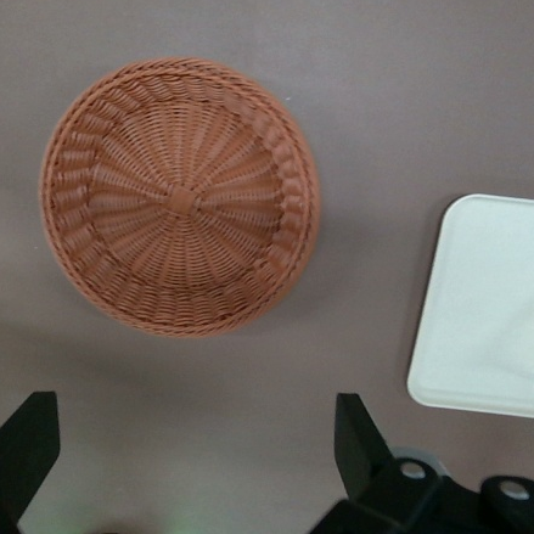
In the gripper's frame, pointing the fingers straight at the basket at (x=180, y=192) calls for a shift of 0.047 metres to the left and 0.053 metres up.
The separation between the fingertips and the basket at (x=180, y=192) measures 0.385 metres.
